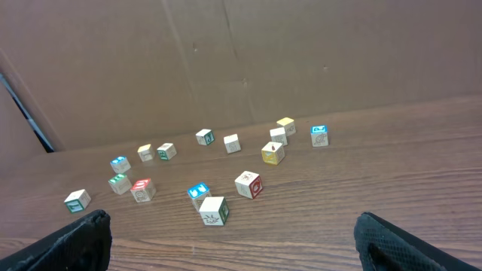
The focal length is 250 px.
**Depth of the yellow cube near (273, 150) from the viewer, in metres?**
approx. 0.447 m

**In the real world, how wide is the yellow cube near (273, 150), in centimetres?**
approx. 4.1 cm

